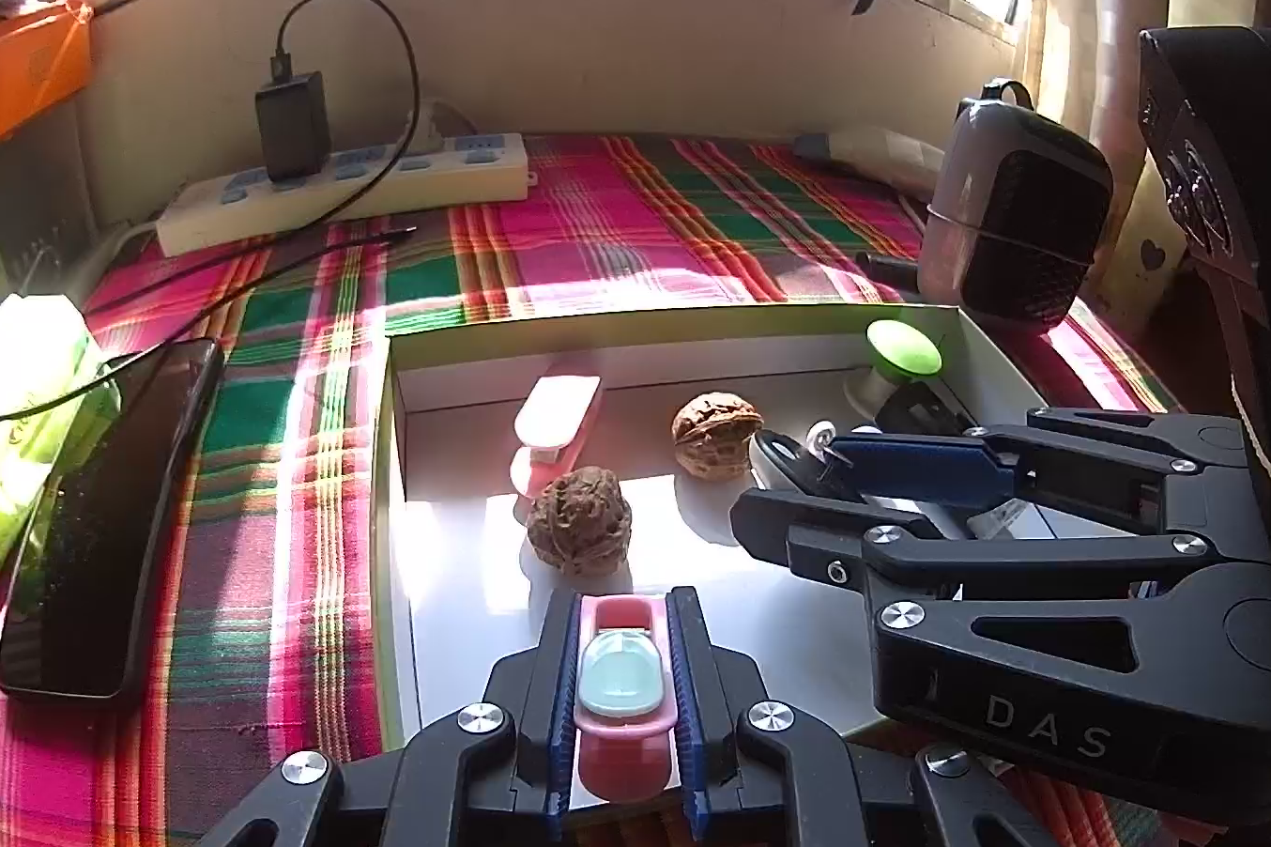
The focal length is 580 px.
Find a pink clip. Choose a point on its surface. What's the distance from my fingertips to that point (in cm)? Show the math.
Where the fingertips would meet: at (619, 608), depth ~ 13.1 cm
Pink clip: at (556, 415), depth ~ 17.0 cm
Forward = object depth - fingertip depth = 17.0 - 13.1 = 3.9 cm
Right of the fingertips ~ -1.9 cm
Down from the fingertips ~ -4.7 cm
Straight-line distance = sqrt(forward**2 + right**2 + down**2) = sqrt(3.9**2 + (-1.9)**2 + (-4.7)**2) = 6.4 cm
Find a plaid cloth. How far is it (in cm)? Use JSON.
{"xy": [269, 601], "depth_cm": 14.5}
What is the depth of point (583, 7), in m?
0.36
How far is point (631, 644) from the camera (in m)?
0.10
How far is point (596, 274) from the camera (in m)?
0.27
